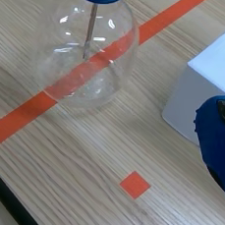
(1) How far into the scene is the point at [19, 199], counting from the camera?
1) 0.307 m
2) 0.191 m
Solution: 1
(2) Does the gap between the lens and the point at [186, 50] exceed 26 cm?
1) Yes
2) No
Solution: 1
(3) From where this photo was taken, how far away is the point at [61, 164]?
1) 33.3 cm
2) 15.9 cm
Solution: 1
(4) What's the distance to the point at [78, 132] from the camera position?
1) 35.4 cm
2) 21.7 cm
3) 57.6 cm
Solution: 1
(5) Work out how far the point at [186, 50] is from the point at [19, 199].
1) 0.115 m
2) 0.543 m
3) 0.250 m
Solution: 3
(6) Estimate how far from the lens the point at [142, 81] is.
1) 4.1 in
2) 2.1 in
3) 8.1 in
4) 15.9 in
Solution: 4
